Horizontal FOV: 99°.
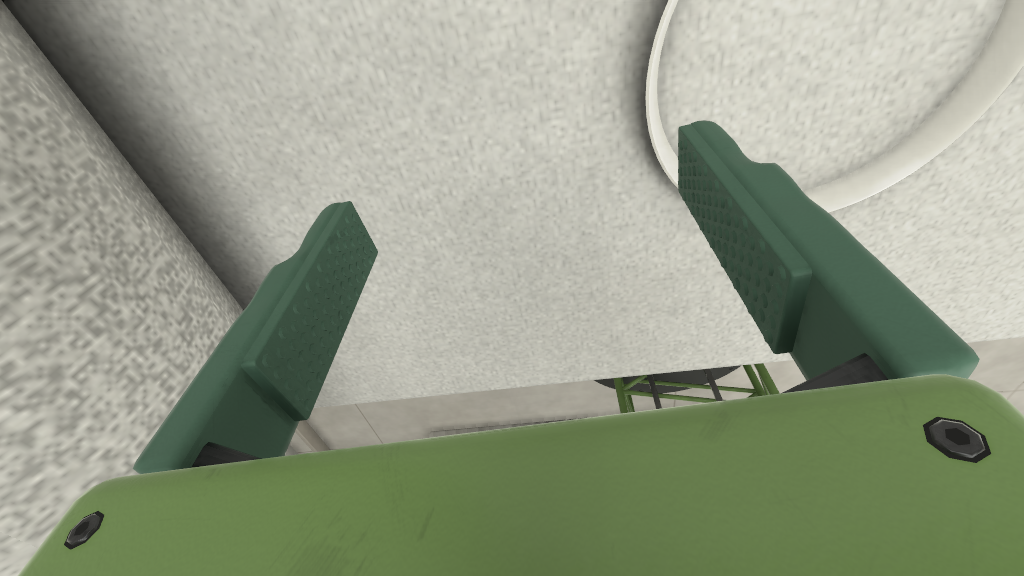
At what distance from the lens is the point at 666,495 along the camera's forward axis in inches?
1.60

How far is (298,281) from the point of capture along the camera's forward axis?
113 mm

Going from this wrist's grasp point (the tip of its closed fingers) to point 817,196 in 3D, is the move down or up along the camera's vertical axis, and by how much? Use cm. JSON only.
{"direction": "up", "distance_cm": 2.6}

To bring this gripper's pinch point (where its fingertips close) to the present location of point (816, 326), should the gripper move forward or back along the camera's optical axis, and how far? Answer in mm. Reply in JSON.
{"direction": "back", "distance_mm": 67}

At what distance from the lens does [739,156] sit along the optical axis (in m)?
0.107

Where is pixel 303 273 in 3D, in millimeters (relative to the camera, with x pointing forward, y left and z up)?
(115, 55, 4)

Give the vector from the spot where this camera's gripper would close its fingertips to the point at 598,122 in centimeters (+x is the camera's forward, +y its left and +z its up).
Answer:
(10.3, -4.8, 6.3)

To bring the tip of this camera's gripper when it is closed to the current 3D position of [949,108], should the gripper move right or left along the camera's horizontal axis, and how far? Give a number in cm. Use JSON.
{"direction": "right", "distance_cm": 23.5}

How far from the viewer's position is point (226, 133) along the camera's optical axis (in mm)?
253

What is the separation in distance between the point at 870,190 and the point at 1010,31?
0.085m

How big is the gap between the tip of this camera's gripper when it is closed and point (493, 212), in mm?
143

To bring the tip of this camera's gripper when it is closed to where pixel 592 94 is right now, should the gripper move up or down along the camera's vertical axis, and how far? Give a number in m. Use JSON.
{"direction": "up", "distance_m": 0.075}

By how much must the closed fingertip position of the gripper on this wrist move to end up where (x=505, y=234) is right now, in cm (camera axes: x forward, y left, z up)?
(15.2, 0.5, 0.6)

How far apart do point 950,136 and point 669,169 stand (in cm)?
14.7

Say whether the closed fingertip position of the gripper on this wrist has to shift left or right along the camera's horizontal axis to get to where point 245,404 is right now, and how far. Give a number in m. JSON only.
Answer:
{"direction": "left", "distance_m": 0.056}

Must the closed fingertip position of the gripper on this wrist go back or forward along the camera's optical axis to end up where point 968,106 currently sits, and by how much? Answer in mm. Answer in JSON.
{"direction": "forward", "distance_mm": 85}

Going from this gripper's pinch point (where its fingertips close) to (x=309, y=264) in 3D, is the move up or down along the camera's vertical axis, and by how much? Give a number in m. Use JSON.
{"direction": "down", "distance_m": 0.024}

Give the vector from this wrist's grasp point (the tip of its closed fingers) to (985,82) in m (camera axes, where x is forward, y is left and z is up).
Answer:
(0.078, -0.240, 0.074)

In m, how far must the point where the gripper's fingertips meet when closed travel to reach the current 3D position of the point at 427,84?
0.129
